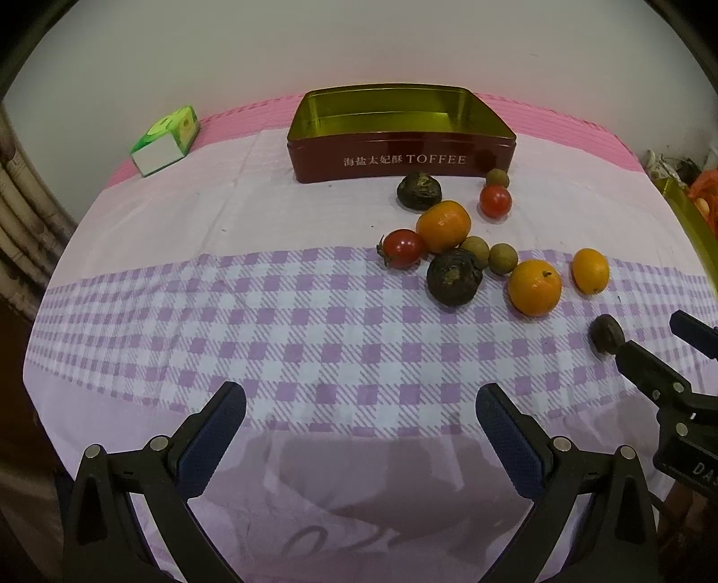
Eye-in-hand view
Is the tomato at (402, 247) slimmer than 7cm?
yes

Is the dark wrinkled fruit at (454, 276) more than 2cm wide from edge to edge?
yes

